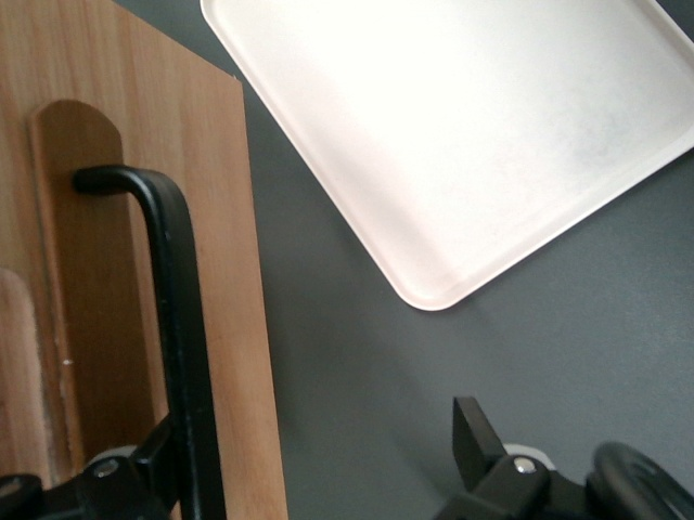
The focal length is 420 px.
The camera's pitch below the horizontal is 71 deg.
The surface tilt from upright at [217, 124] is 2 deg.
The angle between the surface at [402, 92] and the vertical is 89 deg.
